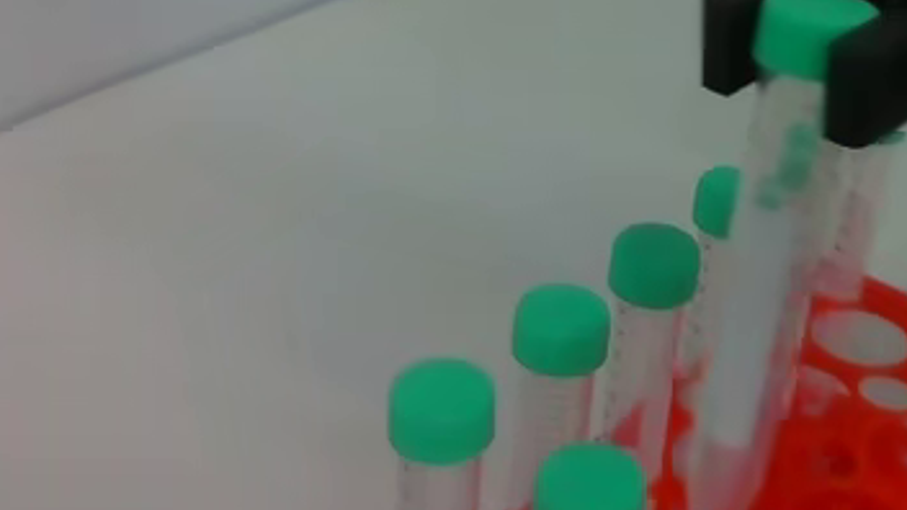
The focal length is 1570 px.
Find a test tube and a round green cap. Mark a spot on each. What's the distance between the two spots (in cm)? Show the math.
Test tube: at (588, 488), depth ≈ 29.3 cm
Round green cap: at (441, 410), depth ≈ 30.7 cm
Gap across the image ≈ 3.1 cm
Depth gap = 30.7 - 29.3 = 1.4 cm
Distance = sqrt(gap across the image^2 + depth gap^2) = sqrt(3.1^2 + 1.4^2) = 3.4 cm
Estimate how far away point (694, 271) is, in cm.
36.6
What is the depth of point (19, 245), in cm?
53.8
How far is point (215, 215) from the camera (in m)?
0.57
